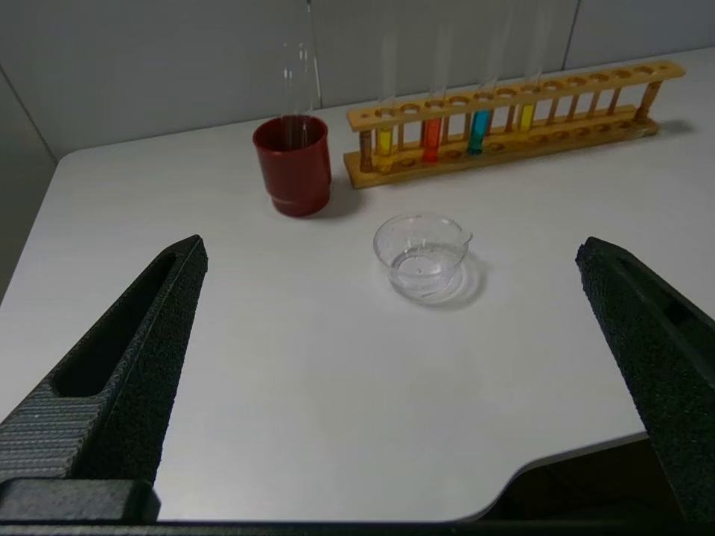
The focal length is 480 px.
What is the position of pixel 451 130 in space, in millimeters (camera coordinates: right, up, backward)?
(126, 184, -643)

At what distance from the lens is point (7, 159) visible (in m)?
0.705

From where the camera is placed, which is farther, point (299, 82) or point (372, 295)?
point (299, 82)

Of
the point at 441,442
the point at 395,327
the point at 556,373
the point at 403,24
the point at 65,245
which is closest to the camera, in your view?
the point at 441,442

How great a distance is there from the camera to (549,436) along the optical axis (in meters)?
0.352

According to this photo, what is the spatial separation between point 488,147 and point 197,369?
42.5 centimetres

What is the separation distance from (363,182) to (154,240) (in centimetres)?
24.7

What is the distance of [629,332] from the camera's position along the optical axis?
10.1 centimetres

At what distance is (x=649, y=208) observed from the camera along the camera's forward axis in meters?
0.506

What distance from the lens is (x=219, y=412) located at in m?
0.385

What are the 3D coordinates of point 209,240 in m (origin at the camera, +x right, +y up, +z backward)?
(-0.163, 0.031, -0.530)

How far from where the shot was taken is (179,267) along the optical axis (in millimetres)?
105

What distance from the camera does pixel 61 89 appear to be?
2.128 feet

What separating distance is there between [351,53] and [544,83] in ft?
0.904

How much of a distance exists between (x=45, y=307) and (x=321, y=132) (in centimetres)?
33.9

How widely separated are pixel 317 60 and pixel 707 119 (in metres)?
0.520

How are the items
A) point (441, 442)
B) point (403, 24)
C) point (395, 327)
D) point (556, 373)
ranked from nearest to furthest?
point (441, 442)
point (556, 373)
point (395, 327)
point (403, 24)

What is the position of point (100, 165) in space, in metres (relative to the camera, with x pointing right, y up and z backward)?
(-0.350, 0.140, -0.647)

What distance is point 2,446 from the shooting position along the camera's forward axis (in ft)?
0.218

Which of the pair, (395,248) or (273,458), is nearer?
(273,458)

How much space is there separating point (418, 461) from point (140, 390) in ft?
0.982

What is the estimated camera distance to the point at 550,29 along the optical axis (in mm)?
715

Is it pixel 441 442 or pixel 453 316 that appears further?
pixel 453 316
